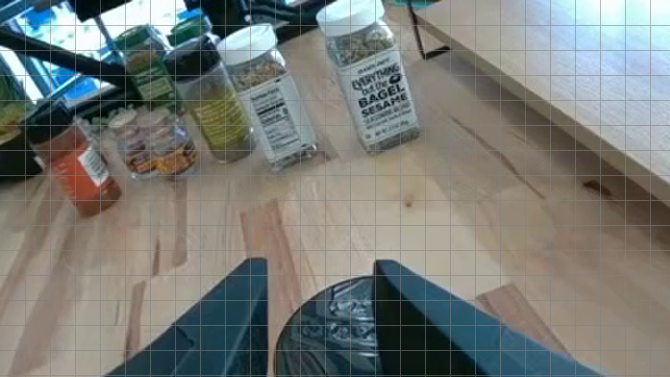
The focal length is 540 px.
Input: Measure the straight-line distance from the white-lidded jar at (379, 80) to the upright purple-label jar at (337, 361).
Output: 28.2 centimetres
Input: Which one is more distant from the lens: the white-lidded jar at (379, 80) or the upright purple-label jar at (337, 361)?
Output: the white-lidded jar
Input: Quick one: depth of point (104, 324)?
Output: 34.2 centimetres
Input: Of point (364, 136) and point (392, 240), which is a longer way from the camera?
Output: point (364, 136)
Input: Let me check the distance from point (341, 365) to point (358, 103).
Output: 28.2 centimetres
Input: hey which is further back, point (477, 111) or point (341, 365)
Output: point (477, 111)
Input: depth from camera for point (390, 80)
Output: 38.1 centimetres
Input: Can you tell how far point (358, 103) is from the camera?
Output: 38.5 centimetres
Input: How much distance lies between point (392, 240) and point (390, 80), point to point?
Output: 12.1 centimetres
